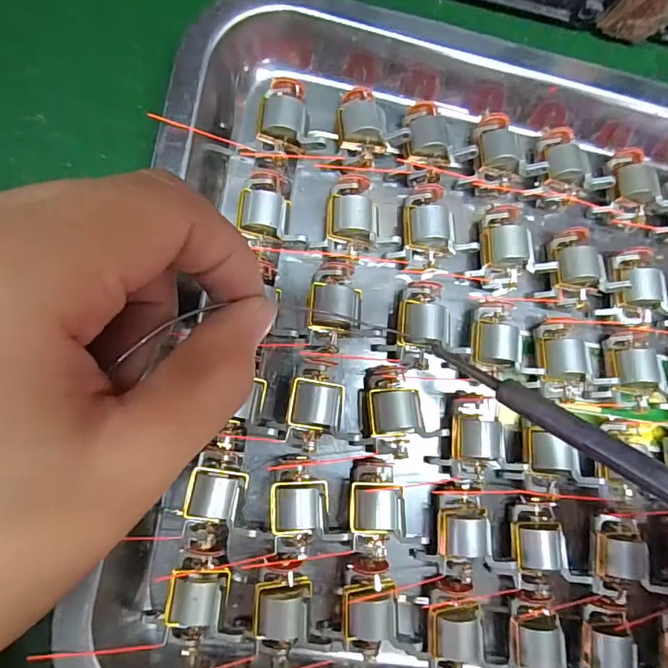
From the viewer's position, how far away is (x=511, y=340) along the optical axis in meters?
0.180

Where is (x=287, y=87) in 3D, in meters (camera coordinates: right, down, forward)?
(-0.018, -0.094, 0.185)

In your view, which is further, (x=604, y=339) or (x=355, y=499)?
(x=604, y=339)

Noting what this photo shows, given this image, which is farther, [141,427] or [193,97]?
[193,97]

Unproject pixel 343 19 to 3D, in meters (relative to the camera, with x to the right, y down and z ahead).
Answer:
(0.003, -0.117, 0.180)

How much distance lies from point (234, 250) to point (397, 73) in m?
0.141

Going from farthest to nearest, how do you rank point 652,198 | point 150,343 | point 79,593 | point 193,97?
point 652,198, point 193,97, point 79,593, point 150,343

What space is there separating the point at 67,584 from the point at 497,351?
14.6 cm

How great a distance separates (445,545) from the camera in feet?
0.562

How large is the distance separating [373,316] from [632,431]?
0.357 ft

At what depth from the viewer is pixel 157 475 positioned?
9.6 cm

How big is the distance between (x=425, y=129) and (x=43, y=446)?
16.7 cm

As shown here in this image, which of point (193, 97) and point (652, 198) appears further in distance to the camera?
point (652, 198)

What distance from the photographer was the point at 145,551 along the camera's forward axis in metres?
0.168

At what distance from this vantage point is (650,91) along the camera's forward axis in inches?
7.82

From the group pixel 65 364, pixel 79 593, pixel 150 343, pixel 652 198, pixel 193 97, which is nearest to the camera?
pixel 65 364

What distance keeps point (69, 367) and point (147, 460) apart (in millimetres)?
24

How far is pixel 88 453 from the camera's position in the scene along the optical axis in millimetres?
82

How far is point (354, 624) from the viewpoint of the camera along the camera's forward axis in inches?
6.48

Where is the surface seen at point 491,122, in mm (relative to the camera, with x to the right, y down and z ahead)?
(64, -86, 197)

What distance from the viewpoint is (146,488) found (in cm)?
9.4

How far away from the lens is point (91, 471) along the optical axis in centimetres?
8.2

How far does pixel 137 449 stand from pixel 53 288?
33 millimetres
